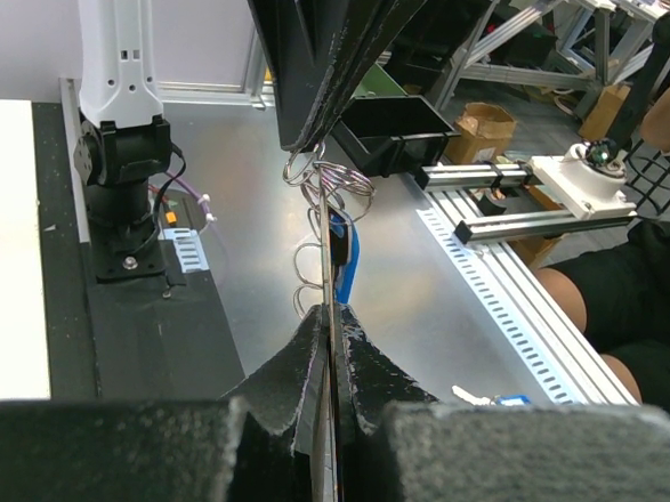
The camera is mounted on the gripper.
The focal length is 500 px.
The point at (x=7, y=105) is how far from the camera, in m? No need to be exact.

0.66

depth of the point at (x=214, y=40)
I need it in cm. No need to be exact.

79

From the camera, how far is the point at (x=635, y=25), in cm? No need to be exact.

318

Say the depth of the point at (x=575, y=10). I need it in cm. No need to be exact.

328

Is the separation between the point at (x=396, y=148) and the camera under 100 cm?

yes

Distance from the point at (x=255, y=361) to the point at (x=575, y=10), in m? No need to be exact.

3.68

